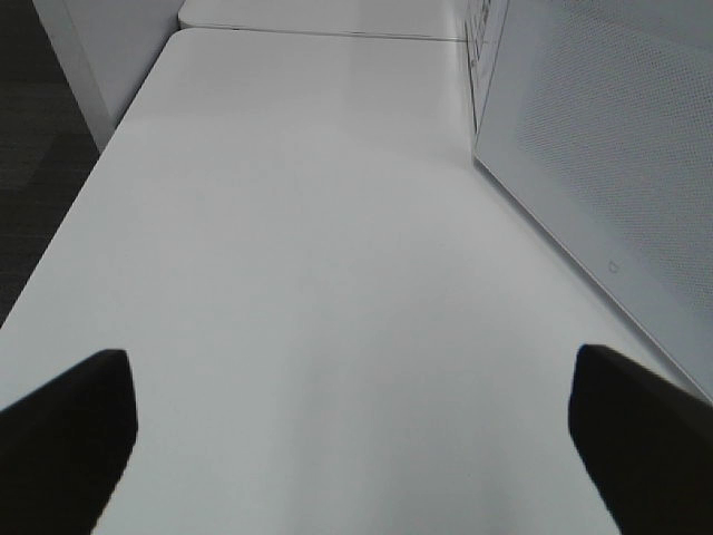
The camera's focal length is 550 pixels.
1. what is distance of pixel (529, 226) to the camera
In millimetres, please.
458mm
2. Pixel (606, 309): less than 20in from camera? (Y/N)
Y
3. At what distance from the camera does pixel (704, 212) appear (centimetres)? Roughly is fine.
31cm
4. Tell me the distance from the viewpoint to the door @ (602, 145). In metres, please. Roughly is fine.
0.36m
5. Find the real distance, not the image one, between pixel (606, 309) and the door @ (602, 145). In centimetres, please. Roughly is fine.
12cm
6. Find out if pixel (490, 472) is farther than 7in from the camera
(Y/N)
Y
